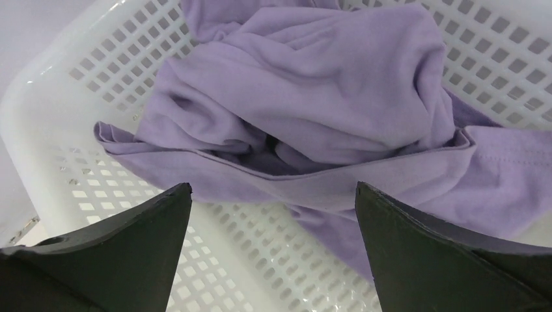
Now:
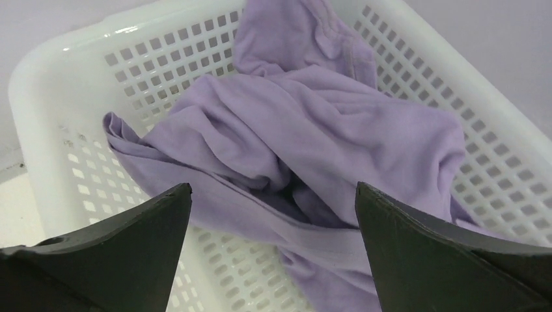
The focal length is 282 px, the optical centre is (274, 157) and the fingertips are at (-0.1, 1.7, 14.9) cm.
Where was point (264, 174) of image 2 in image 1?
[231, 138]
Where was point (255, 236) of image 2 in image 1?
[250, 199]
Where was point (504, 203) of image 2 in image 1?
[523, 90]
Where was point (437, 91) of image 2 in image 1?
out of view
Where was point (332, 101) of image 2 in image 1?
[288, 40]
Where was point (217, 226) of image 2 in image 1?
[218, 198]
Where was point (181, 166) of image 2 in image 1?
[170, 151]
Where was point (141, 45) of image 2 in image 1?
[96, 51]
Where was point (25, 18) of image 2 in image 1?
out of view
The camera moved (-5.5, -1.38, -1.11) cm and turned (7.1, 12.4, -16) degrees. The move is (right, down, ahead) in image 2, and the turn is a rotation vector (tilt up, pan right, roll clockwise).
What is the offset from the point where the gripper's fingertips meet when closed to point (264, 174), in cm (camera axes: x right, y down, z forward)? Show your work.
Same point in image 1: (231, 138)
Lens distortion: small
Corrected for the turn = (231, 138) rotated by (-7.1, -12.4, 16) degrees = (169, 152)
Parallax in x = 169 − 264 = -95 px
Pixels from centre = 169 − 274 = -105 px
Depth = (focal length × move right − pixels from centre × move ahead) ÷ parallax = (282 × (-5.5) − (-105) × (-1.11)) ÷ (-95) = (-1551 − 116.55) ÷ (-95) = -1667.55 ÷ (-95) = 17.6 cm
Right of the camera = (x − centre x) × depth ÷ focal length = (264 − 274) × 17.6 ÷ 282 = -0.6 cm
Down from the camera = (y − centre y) × depth ÷ focal length = (174 − 157) × 17.6 ÷ 282 = 1.1 cm
From the fingertips = (right, down, depth) − fingertips = (-0.6, 1.1, 17.6) − (-0.1, 1.7, 14.9) = (-0.5, -0.6, 2.7) cm
If I closed now, would that point be between the fingertips? no
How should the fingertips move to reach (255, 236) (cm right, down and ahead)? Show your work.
Same point in image 1: (250, 199)
Lens distortion: small
Corrected for the turn = (250, 199) rotated by (-7.1, -12.4, 16) degrees = (169, 220)
Parallax in x = 169 − 255 = -86 px
Pixels from centre = 169 − 274 = -105 px
Depth = (focal length × move right − pixels from centre × move ahead) ÷ parallax = (282 × (-5.5) − (-105) × (-1.11)) ÷ (-86) = (-1551 − 116.55) ÷ (-86) = -1667.55 ÷ (-86) = 19.4 cm
Right of the camera = (x − centre x) × depth ÷ focal length = (255 − 274) × 19.4 ÷ 282 = -1.3 cm
Down from the camera = (y − centre y) × depth ÷ focal length = (236 − 157) × 19.4 ÷ 282 = 5.4 cm
From the fingertips = (right, down, depth) − fingertips = (-1.3, 5.4, 19.4) − (-0.1, 1.7, 14.9) = (-1.2, 3.7, 4.5) cm
If I closed now, would that point be between the fingertips? no
